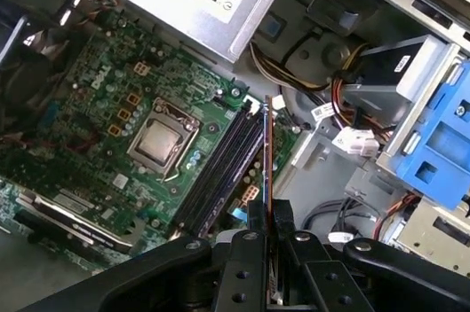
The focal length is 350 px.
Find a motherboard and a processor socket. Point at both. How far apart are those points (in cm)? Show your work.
Motherboard: pixel (139, 157), depth ≈ 35.0 cm
Processor socket: pixel (167, 132), depth ≈ 35.0 cm
Gap across the image ≈ 3.7 cm
Depth gap = 35.0 − 35.0 = 0.0 cm
Distance = √(gap across the image² + depth gap²) = √(3.7² + 0.0²) = 3.7 cm
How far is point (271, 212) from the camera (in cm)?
15.4
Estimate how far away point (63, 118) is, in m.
0.350
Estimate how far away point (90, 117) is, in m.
0.352
